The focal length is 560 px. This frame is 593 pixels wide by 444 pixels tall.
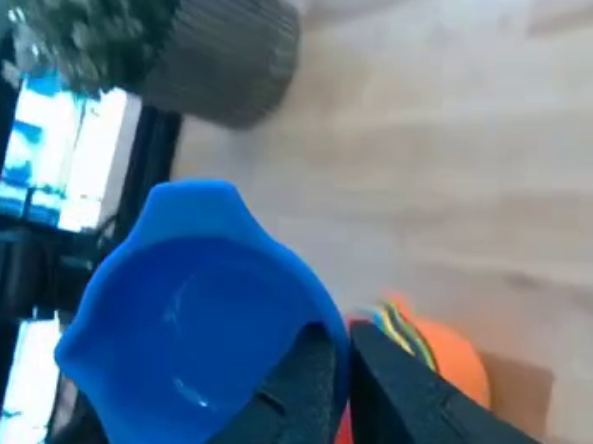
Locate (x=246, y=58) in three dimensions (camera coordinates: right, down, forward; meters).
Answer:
(-0.040, -0.131, 0.454)

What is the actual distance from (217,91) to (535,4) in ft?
0.80

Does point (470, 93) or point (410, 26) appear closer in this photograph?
point (470, 93)

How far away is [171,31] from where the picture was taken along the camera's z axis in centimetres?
40.9

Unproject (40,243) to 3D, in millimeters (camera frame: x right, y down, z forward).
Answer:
(-255, 22, 545)

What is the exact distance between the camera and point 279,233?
0.45 meters

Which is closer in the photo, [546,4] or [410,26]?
[546,4]

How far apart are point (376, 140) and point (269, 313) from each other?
0.29m

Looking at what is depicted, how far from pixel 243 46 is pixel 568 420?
13.64 inches

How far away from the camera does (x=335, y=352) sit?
91 millimetres

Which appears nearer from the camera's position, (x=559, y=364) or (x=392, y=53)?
(x=559, y=364)

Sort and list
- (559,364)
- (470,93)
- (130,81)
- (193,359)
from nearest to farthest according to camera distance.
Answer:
(193,359) < (559,364) < (470,93) < (130,81)

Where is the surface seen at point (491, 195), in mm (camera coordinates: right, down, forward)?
(109, -14, 313)

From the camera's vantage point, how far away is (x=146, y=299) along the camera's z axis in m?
0.12

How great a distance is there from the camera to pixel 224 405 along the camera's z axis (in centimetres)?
12.1

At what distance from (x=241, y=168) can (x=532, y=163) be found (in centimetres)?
28.1

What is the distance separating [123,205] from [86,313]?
0.56 meters

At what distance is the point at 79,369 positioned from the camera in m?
0.11

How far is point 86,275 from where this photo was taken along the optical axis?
58.3cm

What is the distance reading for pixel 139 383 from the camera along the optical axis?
117mm

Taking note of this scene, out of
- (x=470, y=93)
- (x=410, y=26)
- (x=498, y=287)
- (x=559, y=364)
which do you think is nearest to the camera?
(x=559, y=364)

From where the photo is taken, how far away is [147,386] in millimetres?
118

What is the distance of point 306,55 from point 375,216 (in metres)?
0.17
